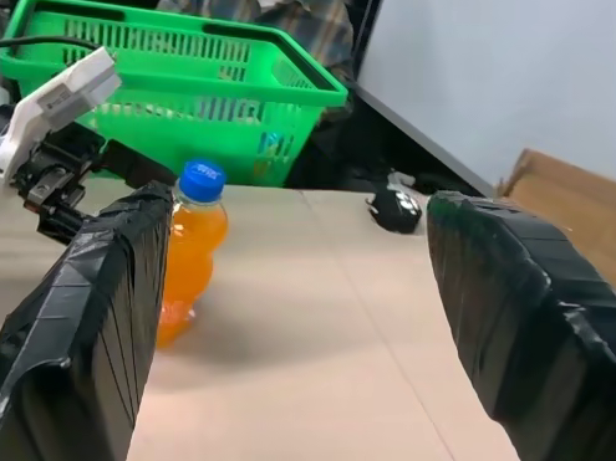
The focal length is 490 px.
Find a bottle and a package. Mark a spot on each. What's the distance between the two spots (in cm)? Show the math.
Bottle: pixel (199, 225), depth: about 35.2 cm
Package: pixel (507, 269), depth: about 7.0 cm
Difference across the image: about 7.8 cm
Depth difference = 35.2 - 7.0 = 28.2 cm
Distance = sqrt(difference across the image^2 + depth difference^2) = sqrt(7.8^2 + 28.2^2) = 29.3 cm
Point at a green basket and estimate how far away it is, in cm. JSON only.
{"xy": [199, 98], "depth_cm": 58.5}
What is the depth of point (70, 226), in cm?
33.5
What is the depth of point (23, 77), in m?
0.511
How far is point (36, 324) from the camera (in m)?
0.060
